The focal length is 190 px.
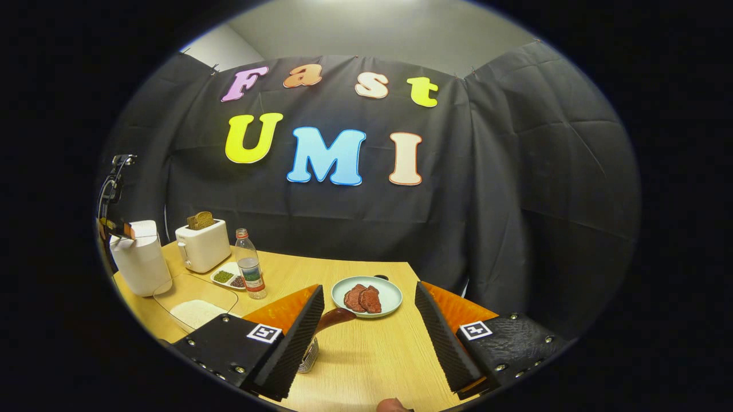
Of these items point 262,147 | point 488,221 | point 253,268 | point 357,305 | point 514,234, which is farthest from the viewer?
point 262,147

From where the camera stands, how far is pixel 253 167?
76.9cm

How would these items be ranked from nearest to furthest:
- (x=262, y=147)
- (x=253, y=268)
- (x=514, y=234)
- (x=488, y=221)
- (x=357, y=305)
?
(x=253, y=268)
(x=357, y=305)
(x=514, y=234)
(x=488, y=221)
(x=262, y=147)

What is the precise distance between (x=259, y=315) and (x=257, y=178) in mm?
879

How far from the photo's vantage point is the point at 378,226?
834mm

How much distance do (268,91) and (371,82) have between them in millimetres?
589

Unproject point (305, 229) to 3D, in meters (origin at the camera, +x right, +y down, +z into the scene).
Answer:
(-0.291, 0.110, 0.816)

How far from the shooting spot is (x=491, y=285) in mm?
589

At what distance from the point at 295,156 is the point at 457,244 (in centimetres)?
89.8

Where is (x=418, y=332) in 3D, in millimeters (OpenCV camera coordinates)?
(119, 333, 333)

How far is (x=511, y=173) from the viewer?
59.7 centimetres

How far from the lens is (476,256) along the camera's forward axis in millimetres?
677

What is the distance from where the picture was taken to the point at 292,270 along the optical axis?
0.600m

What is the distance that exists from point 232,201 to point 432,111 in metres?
1.200

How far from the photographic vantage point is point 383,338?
316 millimetres

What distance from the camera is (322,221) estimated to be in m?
0.818

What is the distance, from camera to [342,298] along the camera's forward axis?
46.4cm

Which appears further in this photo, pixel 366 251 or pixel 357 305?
pixel 366 251

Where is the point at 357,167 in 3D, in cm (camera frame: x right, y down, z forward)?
(-4.9, -21.2, 81.5)

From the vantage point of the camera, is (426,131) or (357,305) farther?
(426,131)

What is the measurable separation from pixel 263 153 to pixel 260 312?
0.902m

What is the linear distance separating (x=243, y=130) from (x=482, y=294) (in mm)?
1463

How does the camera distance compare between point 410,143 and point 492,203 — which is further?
point 410,143
